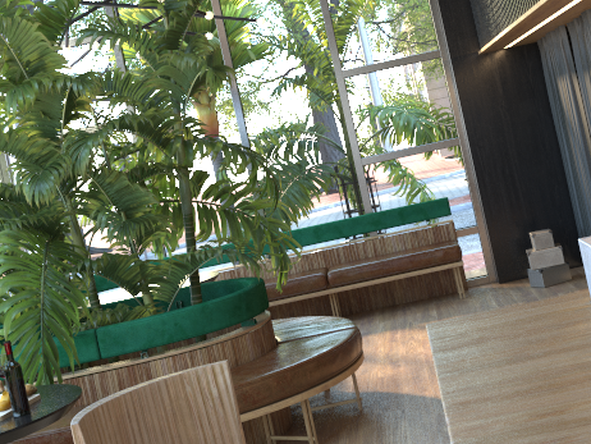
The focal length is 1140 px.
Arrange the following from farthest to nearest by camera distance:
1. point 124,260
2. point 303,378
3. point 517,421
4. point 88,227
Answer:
point 88,227 > point 124,260 > point 303,378 > point 517,421

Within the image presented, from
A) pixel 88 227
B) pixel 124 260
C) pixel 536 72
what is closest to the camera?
pixel 124 260

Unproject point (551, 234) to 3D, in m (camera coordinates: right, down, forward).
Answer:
(2.12, 0.10, 9.37)

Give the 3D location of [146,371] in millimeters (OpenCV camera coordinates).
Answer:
(-784, 785, 6155)

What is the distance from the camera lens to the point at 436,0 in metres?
10.0

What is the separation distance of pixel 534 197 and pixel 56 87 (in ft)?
16.6

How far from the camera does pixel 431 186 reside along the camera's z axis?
1028 centimetres

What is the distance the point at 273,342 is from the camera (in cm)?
666

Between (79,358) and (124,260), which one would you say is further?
(124,260)

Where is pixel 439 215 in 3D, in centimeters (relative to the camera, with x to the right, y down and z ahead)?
(128, -6, 1011)

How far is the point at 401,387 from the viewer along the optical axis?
23.0 ft

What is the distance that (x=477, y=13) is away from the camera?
9502 millimetres

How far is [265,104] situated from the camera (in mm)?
10338

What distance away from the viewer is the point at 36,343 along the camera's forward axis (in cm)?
585

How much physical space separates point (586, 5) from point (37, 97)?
3.29 m

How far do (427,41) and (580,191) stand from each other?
6.74 ft

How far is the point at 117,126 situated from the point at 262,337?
1.44 meters

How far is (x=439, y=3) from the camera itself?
992 centimetres

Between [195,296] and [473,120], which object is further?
[473,120]

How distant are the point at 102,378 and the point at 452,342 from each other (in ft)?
12.6

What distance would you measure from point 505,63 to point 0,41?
4864 mm

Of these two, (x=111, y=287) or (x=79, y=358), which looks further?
(x=111, y=287)

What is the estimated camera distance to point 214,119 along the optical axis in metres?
10.4
